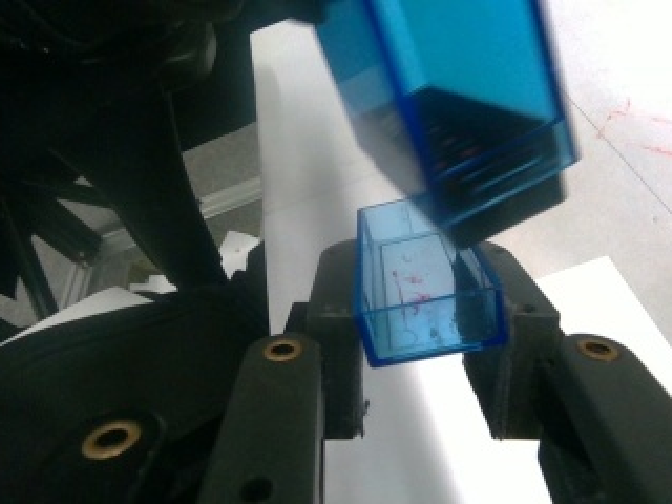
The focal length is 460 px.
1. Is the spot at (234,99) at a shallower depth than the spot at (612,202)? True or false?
False.
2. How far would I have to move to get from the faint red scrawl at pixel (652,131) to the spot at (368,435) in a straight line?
As the crow flies, the faint red scrawl at pixel (652,131) to the spot at (368,435) is 208 mm.
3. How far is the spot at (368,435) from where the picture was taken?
From the viewpoint of this photo, the spot at (368,435) is 184 mm away.
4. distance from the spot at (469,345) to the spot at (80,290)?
Between the spot at (469,345) and the spot at (80,290), the distance is 1513 mm.
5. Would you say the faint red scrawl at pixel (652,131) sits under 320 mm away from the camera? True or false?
True.
